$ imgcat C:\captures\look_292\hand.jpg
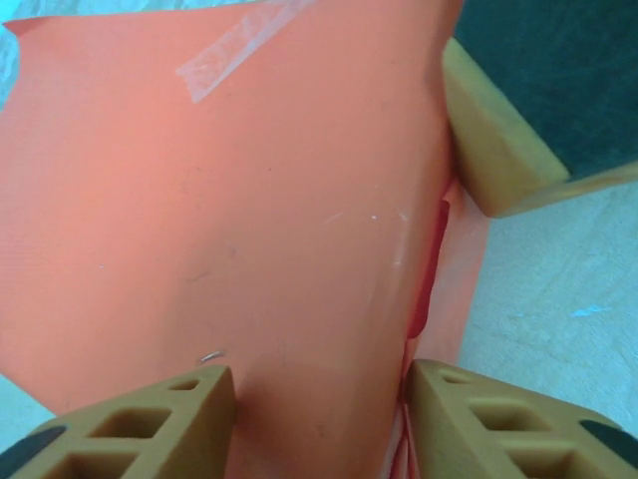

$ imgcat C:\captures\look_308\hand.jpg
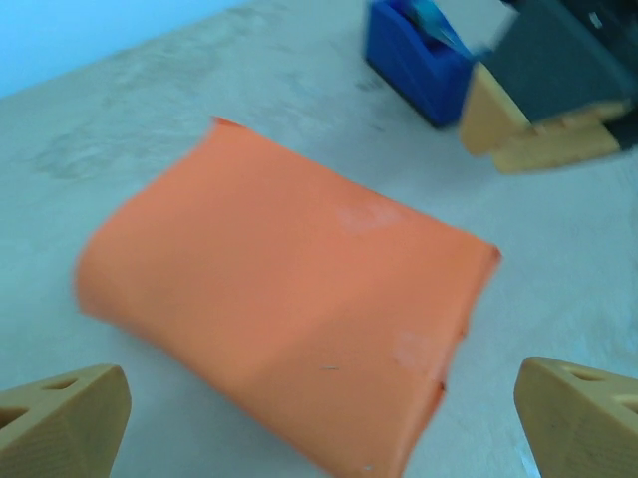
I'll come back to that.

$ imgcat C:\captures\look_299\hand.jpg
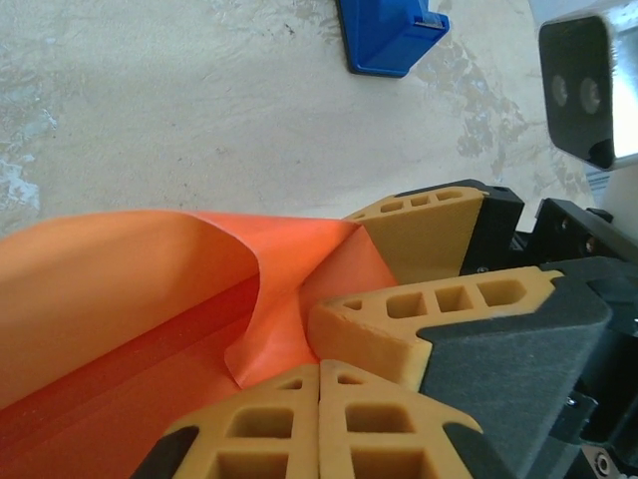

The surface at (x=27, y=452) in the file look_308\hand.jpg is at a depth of 6.4 cm.
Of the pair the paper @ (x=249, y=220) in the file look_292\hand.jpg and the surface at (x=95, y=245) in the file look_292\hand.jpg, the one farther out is the surface at (x=95, y=245) in the file look_292\hand.jpg.
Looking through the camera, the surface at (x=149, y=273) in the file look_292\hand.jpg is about 11.4 cm away.
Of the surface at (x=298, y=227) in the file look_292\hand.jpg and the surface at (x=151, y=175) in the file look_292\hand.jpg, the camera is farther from the surface at (x=151, y=175) in the file look_292\hand.jpg.
